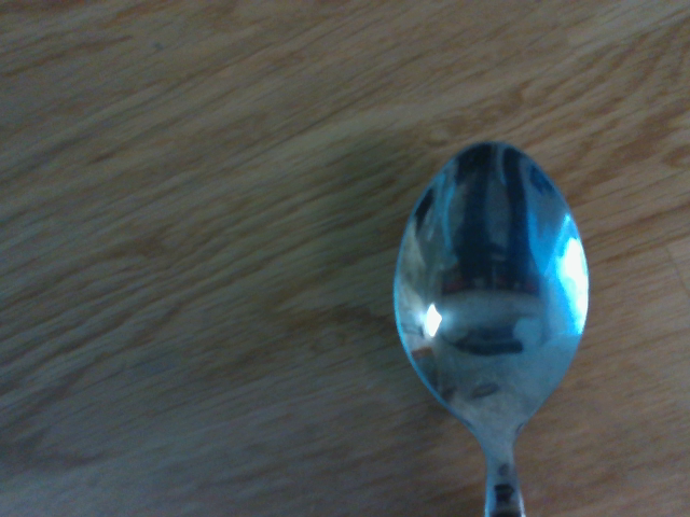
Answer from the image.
- The surface at (66, 357) is how far from the surface at (312, 96)?
1) 49 mm
2) 94 mm
- 2
- The surface at (514, 113) is how far from the surface at (37, 23)?
1) 230 mm
2) 131 mm
- 2
- The surface at (315, 383) is how far from the surface at (44, 501)?
1) 76 mm
2) 128 mm
- 1
- Report the depth value at the surface at (514, 113).
1) 96 mm
2) 166 mm
3) 55 mm
4) 32 mm
- 2
- Please report the distance between the lens and the surface at (312, 96).
1) 344 mm
2) 172 mm
- 2
- Find the depth of the surface at (315, 383).
1) 165 mm
2) 374 mm
3) 248 mm
- 1
